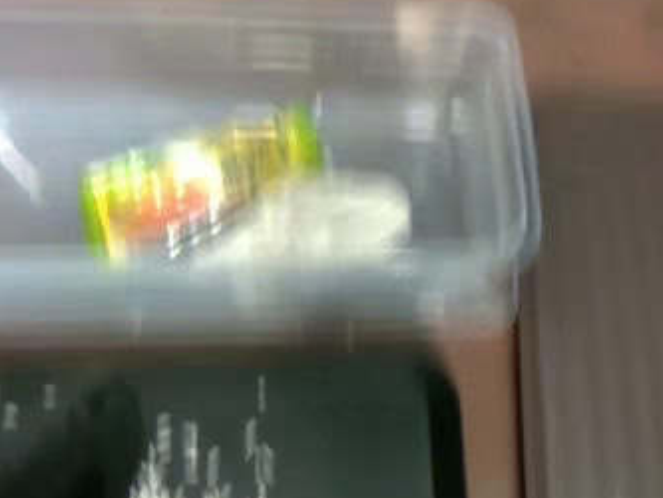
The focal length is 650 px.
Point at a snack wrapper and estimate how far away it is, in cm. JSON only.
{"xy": [166, 192], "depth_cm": 35.4}
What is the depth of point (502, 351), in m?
0.35
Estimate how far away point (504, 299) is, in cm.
36.6
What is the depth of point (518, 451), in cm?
33.2
